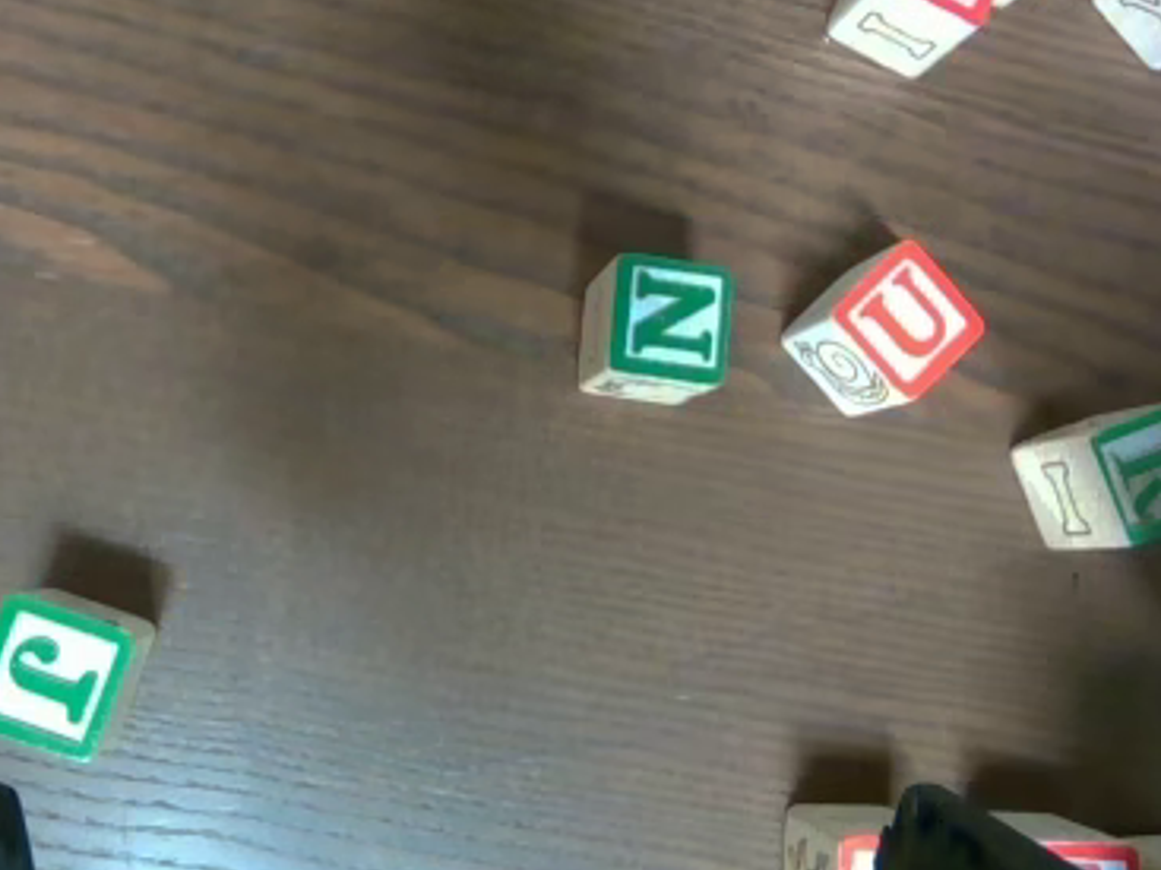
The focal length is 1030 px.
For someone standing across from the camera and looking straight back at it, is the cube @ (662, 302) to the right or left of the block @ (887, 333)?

right

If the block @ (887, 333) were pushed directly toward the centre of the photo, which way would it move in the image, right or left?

left

